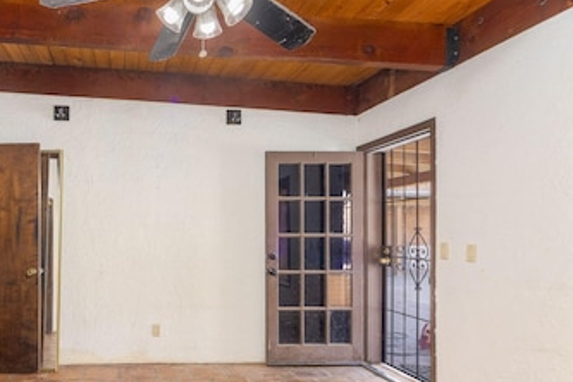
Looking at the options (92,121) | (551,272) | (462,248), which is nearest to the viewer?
(551,272)

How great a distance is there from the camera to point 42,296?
4028 mm

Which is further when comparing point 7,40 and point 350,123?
point 350,123

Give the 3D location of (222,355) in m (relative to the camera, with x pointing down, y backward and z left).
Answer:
(1.51, -4.57, 0.60)

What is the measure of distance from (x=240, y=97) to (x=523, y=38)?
91.1 inches

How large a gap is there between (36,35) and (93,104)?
55.2 inches

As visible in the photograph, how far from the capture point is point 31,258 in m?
3.91

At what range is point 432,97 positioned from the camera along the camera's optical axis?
13.1 feet

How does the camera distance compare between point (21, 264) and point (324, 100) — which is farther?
point (324, 100)

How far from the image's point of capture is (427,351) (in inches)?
216

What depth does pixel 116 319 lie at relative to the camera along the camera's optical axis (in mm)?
4348

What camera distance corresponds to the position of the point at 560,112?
294 cm

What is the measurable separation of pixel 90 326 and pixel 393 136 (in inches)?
122

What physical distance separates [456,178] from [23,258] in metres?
3.38

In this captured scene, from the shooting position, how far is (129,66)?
4291 mm

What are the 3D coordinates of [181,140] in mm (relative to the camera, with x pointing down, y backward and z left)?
(-469, -4601, 986)

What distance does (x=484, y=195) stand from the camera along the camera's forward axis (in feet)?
11.3

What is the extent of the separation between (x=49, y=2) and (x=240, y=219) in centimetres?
298

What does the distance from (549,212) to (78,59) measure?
3544mm

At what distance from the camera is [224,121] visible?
186 inches

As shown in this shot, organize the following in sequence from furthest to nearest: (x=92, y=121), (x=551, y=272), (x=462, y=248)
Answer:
(x=92, y=121)
(x=462, y=248)
(x=551, y=272)

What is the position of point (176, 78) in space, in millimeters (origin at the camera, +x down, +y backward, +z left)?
(-1019, -4516, 1013)

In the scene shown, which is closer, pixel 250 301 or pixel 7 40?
pixel 7 40
